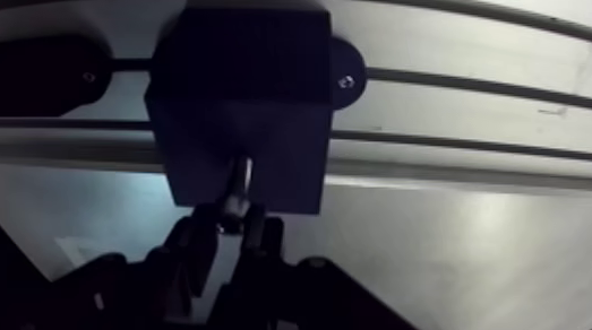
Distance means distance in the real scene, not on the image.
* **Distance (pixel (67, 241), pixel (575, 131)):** 17.6 inches
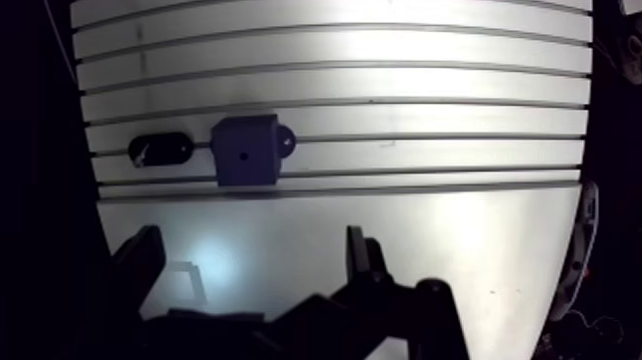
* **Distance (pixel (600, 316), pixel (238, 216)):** 95.5 inches
